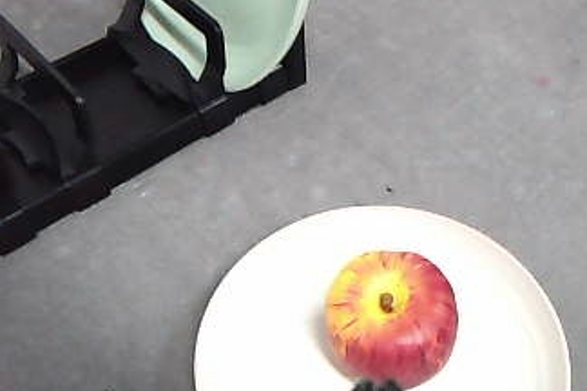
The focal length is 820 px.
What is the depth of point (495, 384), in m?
0.461
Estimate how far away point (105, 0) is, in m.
0.657
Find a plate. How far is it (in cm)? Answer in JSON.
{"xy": [267, 381], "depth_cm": 45.3}
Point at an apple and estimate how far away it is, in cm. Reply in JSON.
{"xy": [392, 317], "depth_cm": 42.8}
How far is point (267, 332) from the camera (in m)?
0.469
